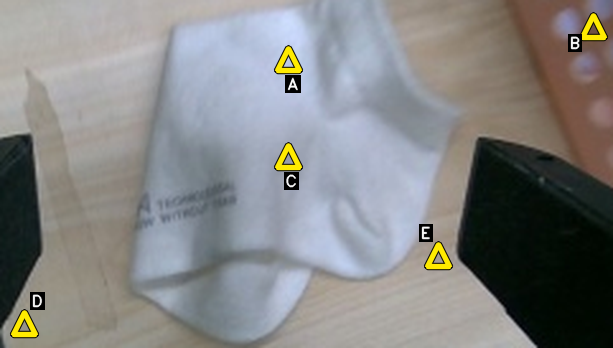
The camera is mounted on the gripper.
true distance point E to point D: 0.140 metres.
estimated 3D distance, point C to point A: 0.034 metres.
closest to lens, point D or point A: Point D.
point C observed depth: 0.191 metres.
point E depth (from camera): 0.197 metres.
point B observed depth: 0.178 metres.
